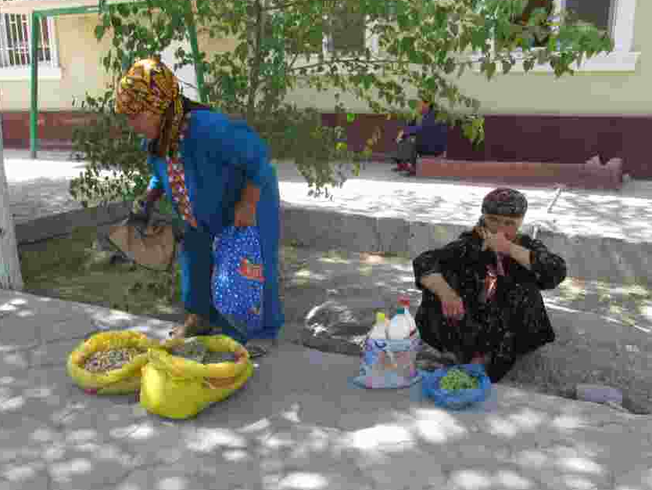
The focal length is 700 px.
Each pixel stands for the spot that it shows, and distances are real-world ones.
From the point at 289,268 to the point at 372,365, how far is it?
2.82 metres

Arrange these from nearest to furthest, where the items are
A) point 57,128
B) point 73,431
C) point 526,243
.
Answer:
point 73,431
point 526,243
point 57,128

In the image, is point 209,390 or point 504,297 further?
point 504,297

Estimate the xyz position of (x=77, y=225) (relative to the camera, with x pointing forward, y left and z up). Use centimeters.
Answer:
(648, 232, 18)

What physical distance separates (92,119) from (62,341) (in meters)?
1.56

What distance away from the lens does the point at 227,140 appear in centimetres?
295

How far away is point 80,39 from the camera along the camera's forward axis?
1154 centimetres

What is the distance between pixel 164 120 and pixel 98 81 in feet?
30.8

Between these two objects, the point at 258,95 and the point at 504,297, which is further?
the point at 258,95

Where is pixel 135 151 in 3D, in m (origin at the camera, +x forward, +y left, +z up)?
(4.41, 1.20, 0.59)

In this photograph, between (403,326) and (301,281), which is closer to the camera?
(403,326)

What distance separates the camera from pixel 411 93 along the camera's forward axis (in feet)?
29.8

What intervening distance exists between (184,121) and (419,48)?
6.10ft

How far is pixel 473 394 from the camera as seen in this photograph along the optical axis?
2818mm

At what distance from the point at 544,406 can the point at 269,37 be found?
2655 millimetres

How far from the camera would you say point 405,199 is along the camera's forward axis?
7.08 metres

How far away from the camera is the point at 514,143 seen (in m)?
8.53

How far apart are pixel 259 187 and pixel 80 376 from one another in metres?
1.13

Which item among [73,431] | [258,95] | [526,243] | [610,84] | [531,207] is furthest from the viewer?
[610,84]

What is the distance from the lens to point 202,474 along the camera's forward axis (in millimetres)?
2426

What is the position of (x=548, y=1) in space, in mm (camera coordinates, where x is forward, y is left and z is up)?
(8080, -2489, 2718)

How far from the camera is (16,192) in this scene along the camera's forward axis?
761cm

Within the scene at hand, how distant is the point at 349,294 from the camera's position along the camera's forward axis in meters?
4.91
